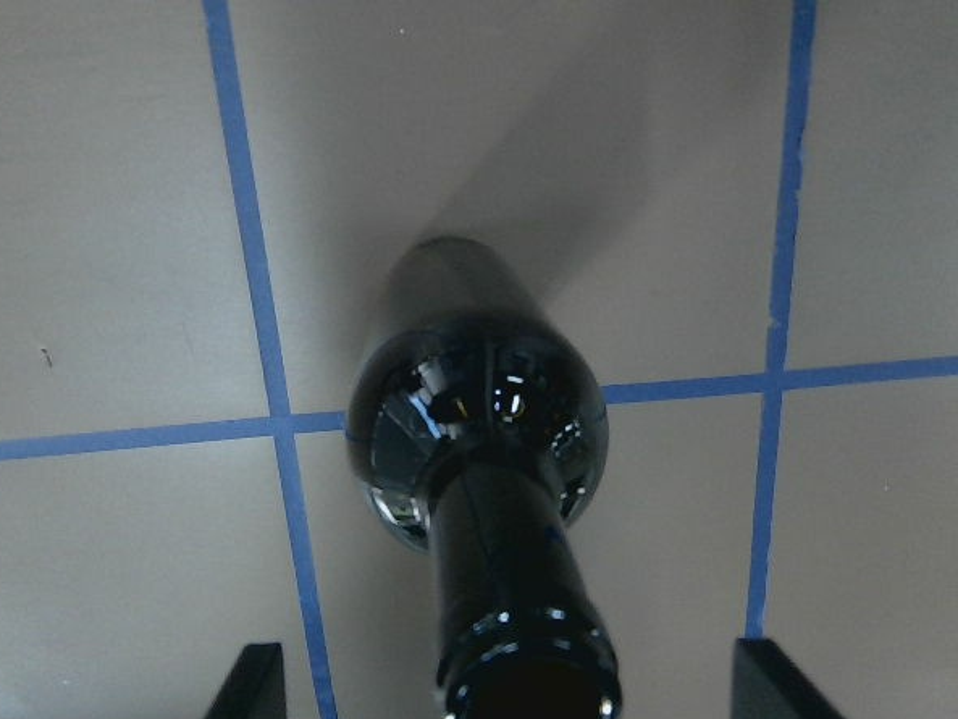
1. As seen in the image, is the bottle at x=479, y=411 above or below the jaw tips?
In the image, the bottle at x=479, y=411 is above the jaw tips.
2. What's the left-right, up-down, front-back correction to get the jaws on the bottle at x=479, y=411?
Move the gripper 0 cm to the left, 5 cm up and 3 cm forward.
